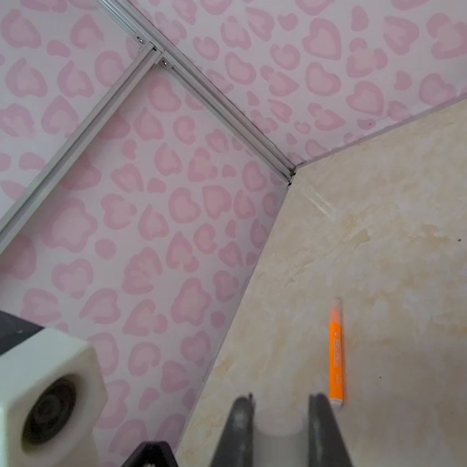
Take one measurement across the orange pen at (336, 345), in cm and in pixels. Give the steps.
Actual span ≈ 13.8 cm
Edges: (336, 297), (336, 407)
Apparent span = 407 - 297 = 110 px
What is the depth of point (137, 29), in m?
0.74
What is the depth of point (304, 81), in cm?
72.1
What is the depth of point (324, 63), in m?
0.68
